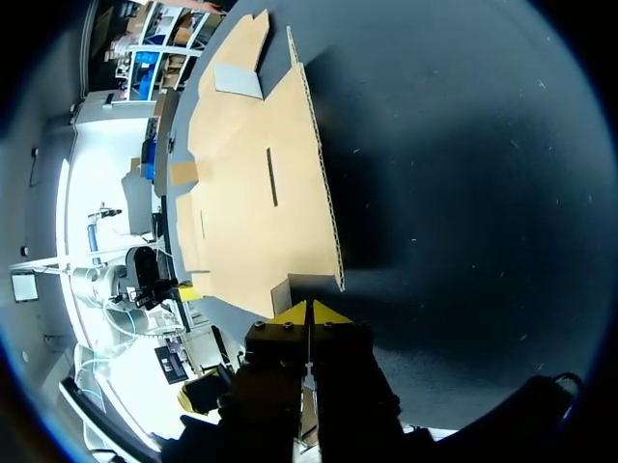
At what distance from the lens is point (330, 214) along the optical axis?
9.4 cm

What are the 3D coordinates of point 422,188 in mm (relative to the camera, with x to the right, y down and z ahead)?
(43, -17, 69)

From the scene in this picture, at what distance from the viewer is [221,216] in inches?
7.93

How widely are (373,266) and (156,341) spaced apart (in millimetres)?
3582

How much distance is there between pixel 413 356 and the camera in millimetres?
74

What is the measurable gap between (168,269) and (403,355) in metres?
1.440

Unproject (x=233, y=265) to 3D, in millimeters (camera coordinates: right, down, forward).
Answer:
(-78, 34, 192)

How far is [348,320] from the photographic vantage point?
87 millimetres

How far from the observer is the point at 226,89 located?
115mm

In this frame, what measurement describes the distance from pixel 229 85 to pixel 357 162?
0.397 ft

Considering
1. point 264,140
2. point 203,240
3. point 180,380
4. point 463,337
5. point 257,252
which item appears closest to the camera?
point 463,337

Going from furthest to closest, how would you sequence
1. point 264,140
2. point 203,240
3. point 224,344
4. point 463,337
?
point 224,344
point 203,240
point 264,140
point 463,337

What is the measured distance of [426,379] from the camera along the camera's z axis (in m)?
0.069

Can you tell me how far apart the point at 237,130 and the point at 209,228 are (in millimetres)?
129

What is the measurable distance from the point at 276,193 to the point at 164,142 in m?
2.062

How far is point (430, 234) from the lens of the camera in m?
0.069

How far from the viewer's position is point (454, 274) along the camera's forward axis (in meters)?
0.063

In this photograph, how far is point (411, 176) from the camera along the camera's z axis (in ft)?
0.235

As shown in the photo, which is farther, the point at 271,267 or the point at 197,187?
the point at 197,187

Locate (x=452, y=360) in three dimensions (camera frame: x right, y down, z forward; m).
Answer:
(0.063, 0.057, 0.061)

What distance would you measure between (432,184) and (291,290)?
0.105m

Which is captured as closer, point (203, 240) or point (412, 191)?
point (412, 191)

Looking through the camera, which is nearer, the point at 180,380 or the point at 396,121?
the point at 396,121
